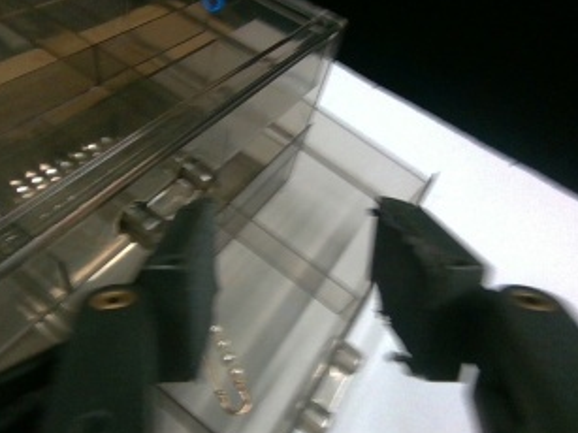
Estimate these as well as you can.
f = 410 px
The point at x=258, y=78: more than 20 centimetres from the lens or not? (Y/N)
Answer: N
Which is at less depth: the drawer at x=330, y=236 or the small metal knob at x=136, y=221?
Answer: The small metal knob
What's the camera depth reading for the point at x=385, y=40, in centimeters?
Answer: 46.1 centimetres
If I'm looking through this camera, how far away is the point at x=130, y=290, in centimeters?
Answer: 7.0 centimetres
What's the depth of the point at x=48, y=260 in this frame, in centimeters?
Answer: 9.5 centimetres
Is the point at x=166, y=268 more remote from the camera than the point at x=68, y=217? (Y/N)
Answer: N
